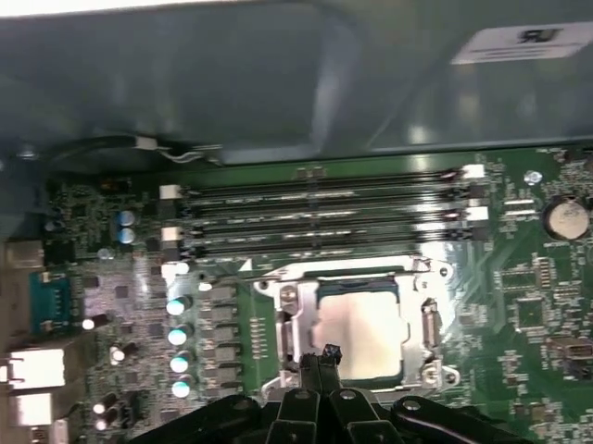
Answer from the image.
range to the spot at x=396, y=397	19 cm
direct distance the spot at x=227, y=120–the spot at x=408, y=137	8 cm
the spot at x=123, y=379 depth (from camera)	19 cm
